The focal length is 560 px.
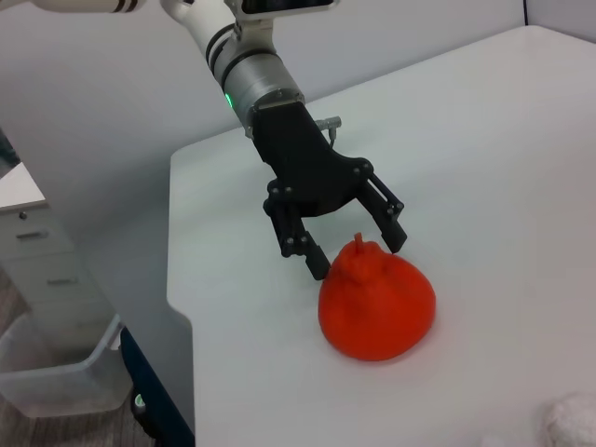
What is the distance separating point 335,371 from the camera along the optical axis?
403 millimetres

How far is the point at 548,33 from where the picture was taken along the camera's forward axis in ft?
2.745

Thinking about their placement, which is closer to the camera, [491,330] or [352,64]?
[491,330]

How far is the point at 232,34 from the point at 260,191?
218mm

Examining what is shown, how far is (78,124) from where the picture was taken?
2.676ft

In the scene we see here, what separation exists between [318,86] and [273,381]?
57.7 cm

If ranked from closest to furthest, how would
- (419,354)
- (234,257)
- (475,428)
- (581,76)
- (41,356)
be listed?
1. (475,428)
2. (419,354)
3. (234,257)
4. (581,76)
5. (41,356)

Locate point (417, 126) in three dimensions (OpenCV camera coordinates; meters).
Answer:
(0.141, -0.122, 0.701)

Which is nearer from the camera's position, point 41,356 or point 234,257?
point 234,257

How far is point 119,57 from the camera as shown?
78.7cm

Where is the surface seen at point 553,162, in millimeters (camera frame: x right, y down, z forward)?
(241, -60, 549)

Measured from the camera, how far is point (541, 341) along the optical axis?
1.233 ft

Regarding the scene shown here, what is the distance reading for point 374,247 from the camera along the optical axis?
401mm

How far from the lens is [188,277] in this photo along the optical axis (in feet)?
1.842

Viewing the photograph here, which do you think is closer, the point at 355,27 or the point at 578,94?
the point at 578,94

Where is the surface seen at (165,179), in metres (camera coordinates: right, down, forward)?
(-0.219, -0.072, 0.890)

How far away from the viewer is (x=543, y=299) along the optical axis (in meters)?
0.406

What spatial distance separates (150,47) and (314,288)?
1.584 ft

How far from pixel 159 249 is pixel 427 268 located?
594 mm

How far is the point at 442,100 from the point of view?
2.444 feet

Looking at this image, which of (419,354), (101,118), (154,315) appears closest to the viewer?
(419,354)

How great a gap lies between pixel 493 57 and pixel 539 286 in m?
0.504

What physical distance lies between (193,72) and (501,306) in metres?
0.586
